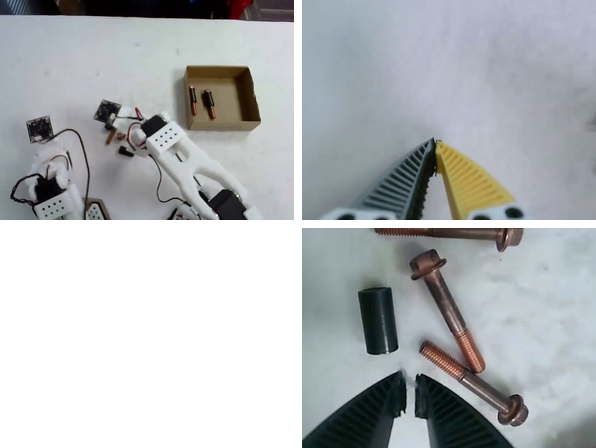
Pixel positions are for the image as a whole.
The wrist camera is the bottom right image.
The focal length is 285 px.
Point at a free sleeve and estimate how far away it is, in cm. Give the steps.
Location: (377, 320)
Edge pixels: (374, 287), (382, 353)
Size in pixels = √((382 - 374)² + (353 - 287)²) = 66 px
True size ≈ 3.5 cm
Depth = focal length · true size / size in pixels = 285 · 3.5 / 66 = 15.1 cm
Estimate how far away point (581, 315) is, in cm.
16.8
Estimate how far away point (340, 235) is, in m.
0.152
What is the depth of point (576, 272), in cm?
16.2
